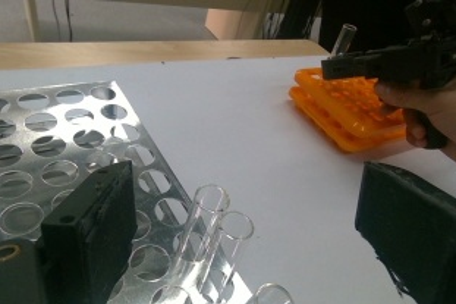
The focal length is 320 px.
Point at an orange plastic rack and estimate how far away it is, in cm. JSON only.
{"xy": [340, 105], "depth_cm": 36.2}
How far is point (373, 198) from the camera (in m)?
0.09
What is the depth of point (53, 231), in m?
0.07
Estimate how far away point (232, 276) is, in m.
0.16
